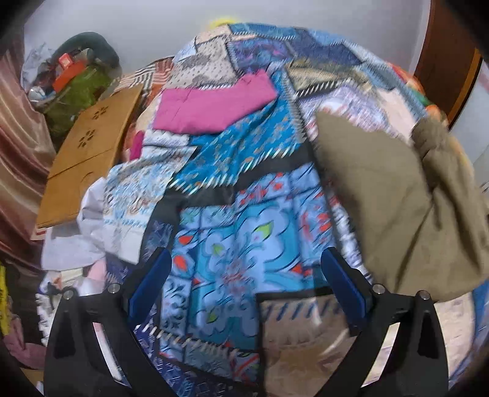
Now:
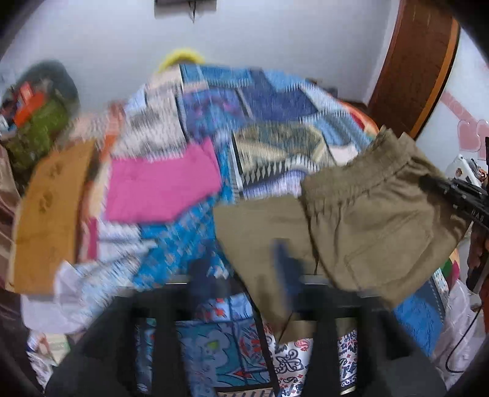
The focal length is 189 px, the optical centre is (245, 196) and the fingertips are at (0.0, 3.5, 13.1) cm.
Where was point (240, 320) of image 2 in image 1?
[302, 193]
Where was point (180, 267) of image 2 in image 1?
[230, 159]
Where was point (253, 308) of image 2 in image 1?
[320, 177]
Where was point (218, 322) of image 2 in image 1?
[274, 197]
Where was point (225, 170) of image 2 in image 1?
[279, 88]
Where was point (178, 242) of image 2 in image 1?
[230, 141]
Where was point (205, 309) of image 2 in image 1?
[261, 186]
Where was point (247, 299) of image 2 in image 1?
[313, 169]
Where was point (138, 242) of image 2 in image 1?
[185, 147]
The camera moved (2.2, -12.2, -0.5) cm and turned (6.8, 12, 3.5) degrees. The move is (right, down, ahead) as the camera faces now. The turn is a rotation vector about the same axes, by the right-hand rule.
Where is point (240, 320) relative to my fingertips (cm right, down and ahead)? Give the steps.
In image 1: (302, 193)
Lens distortion: too large to triangulate
Depth: about 17.5 cm
Right of the camera: about -0.6 cm
Down from the camera: about 13.7 cm
Offset = (right, down, depth) - fingertips = (-0.6, 13.7, 17.5) - (0.0, 3.5, 13.1) = (-0.6, 10.2, 4.4) cm
Is that point where the fingertips would close? no
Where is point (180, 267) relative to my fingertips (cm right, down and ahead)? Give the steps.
In image 1: (230, 159)
Lens distortion: too large to triangulate
Depth: about 25.1 cm
Right of the camera: about -9.6 cm
Down from the camera: about 10.4 cm
Offset = (right, down, depth) - fingertips = (-9.6, 10.4, 25.1) - (0.0, 3.5, 13.1) = (-9.6, 6.9, 12.0) cm
Is that point where the fingertips would close? no
